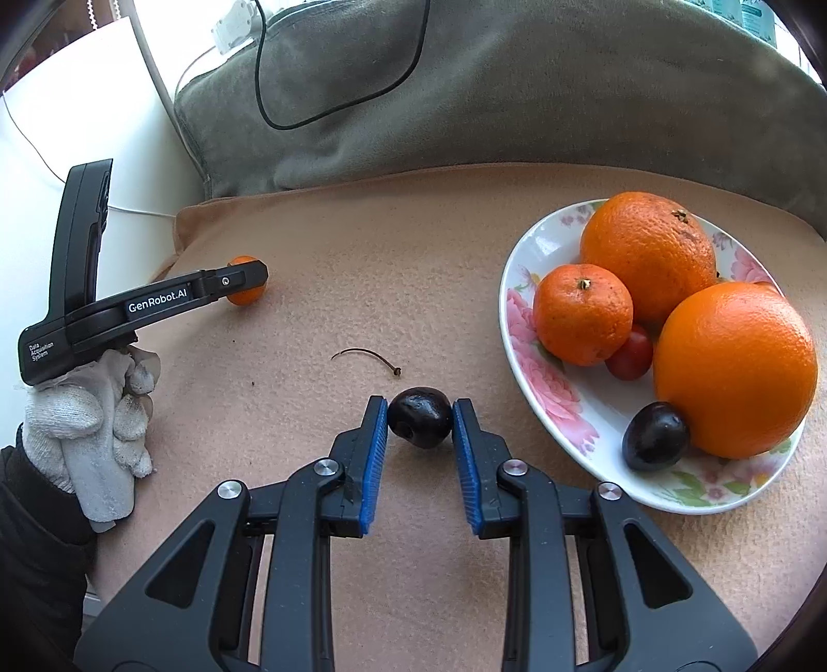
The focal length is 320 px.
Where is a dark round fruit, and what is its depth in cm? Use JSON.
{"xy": [420, 418], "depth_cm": 11.3}
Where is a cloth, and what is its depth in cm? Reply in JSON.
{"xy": [486, 85], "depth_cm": 17.5}
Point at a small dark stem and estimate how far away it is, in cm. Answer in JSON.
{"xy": [397, 371], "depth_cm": 15.5}
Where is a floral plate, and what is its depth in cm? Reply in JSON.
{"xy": [587, 409], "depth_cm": 10.4}
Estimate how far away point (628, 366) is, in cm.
11.1
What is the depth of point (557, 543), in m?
0.050
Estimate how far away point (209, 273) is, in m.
0.156
